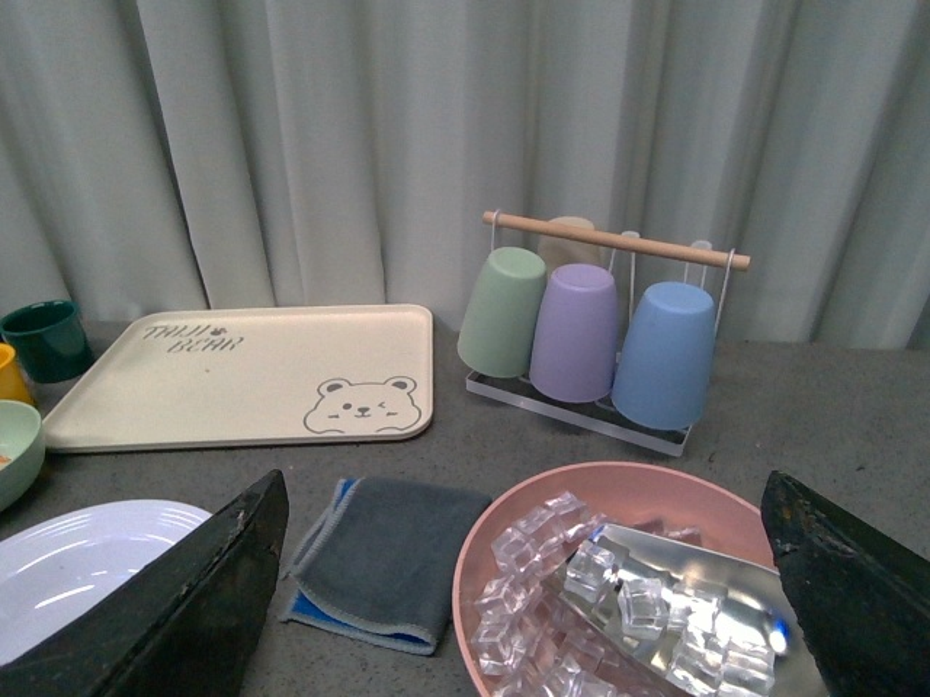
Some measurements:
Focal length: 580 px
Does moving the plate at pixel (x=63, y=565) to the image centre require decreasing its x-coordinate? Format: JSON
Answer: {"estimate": "no"}
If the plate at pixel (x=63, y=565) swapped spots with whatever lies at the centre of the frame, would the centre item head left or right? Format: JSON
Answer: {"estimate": "left"}
